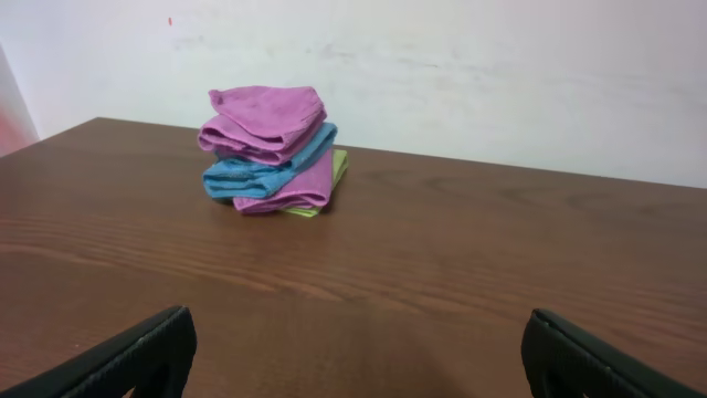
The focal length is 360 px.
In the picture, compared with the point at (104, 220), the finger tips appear lower.
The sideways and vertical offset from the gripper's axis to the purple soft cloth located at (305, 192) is 5.7 cm to the left and 10.1 cm down.
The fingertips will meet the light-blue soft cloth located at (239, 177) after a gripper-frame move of 13.2 cm to the left, 8.4 cm down and 30.4 cm forward.
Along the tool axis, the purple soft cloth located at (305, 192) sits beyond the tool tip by 29.9 cm.
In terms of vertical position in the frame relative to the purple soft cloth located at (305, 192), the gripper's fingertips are further down.
